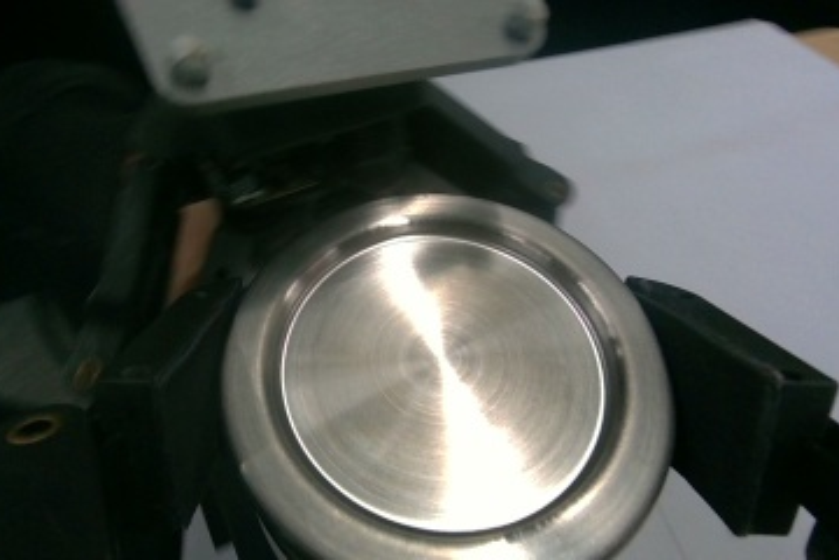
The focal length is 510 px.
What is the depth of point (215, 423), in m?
0.077
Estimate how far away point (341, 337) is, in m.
0.080
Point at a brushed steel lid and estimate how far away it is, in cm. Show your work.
Pixel: (446, 402)
Endpoints: (227, 376), (663, 376)
Size in pixels = 663 - 227 = 436 px
True size ≈ 6.5 cm
Depth = focal length · true size / size in pixels = 510 · 6.5 / 436 = 7.6 cm
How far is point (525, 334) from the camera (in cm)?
8.0
